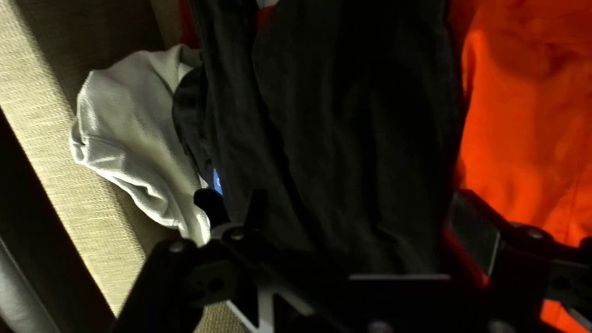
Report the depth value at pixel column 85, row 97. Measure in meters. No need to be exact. approximately 0.41 m
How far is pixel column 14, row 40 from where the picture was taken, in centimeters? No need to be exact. approximately 40 cm
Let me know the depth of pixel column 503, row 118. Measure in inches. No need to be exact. approximately 9 in
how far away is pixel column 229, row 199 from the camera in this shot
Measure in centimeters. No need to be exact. approximately 35 cm
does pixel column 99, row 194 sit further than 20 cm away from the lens yes
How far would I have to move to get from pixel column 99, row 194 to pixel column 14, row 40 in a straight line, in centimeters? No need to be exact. approximately 21 cm
